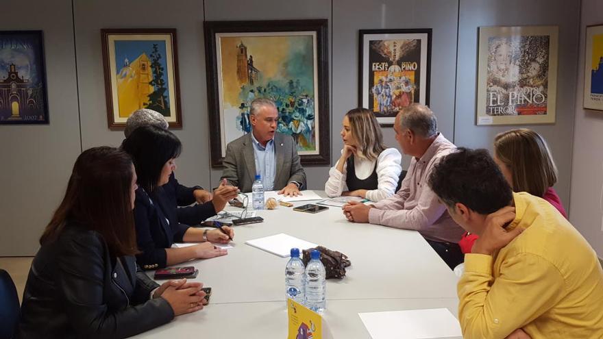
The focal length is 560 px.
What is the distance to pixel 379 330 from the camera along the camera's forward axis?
182cm

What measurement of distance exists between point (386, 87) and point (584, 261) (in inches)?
142

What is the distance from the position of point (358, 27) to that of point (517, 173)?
110 inches

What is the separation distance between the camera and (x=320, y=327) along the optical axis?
1.57 meters

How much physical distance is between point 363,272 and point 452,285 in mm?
372

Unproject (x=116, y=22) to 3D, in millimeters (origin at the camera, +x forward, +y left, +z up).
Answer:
(4824, 1609, 1278)

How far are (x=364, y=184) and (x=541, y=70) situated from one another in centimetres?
220

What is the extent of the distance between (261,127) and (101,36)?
5.56 feet

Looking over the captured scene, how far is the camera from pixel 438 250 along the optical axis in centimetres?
307

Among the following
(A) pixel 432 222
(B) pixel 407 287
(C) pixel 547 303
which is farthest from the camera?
(A) pixel 432 222

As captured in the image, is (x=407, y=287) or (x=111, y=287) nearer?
(x=111, y=287)

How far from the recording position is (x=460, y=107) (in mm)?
5066

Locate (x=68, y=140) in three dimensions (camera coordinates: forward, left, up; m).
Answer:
(5.00, 2.10, 0.26)

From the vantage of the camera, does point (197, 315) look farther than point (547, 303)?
Yes

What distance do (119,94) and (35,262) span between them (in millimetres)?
3381

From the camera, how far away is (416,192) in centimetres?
328

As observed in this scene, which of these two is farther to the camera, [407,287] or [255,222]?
[255,222]

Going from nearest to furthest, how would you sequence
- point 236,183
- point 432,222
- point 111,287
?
1. point 111,287
2. point 432,222
3. point 236,183

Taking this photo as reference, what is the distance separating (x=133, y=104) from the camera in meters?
4.92

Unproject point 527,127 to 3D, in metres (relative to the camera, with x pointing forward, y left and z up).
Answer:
(5.10, -2.08, 0.39)

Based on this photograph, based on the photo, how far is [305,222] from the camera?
3273 millimetres

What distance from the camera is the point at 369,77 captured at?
4.99 m

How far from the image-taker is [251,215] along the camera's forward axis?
11.2 feet
